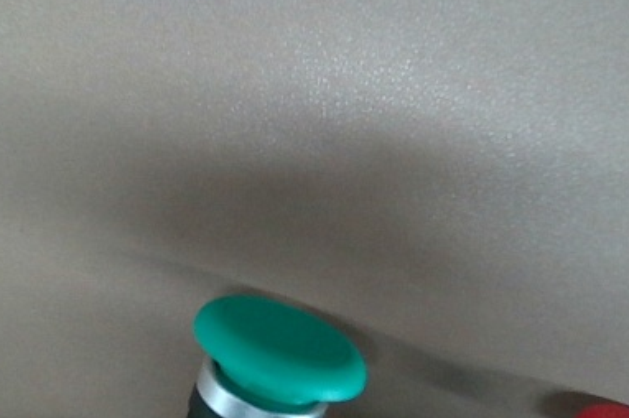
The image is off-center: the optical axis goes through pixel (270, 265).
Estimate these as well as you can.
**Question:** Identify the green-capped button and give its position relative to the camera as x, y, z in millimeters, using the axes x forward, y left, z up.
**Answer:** 131, -4, -20

